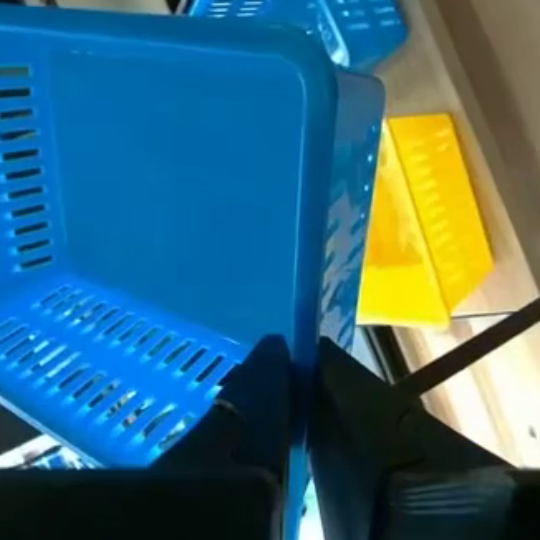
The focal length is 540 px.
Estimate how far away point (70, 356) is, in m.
0.185
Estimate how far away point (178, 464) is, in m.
0.059
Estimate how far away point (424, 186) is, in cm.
26.6
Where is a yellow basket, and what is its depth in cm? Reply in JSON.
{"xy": [428, 259], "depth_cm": 26.4}
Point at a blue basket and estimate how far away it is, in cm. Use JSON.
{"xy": [332, 0], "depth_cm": 25.6}
